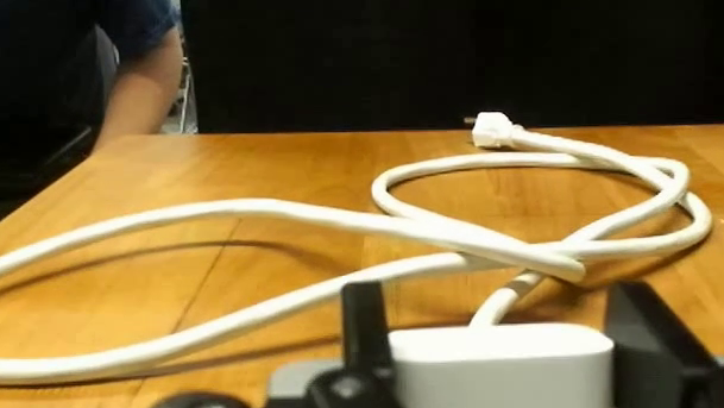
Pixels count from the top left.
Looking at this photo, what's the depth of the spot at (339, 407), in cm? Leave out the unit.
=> 11.6
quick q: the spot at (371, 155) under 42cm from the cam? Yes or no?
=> no
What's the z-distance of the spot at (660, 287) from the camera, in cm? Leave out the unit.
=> 40.5
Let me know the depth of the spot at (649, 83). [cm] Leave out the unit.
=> 85.2
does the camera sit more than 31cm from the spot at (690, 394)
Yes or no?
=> no
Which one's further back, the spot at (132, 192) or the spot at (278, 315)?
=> spot at (132, 192)
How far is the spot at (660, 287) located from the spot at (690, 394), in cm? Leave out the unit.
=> 28.2
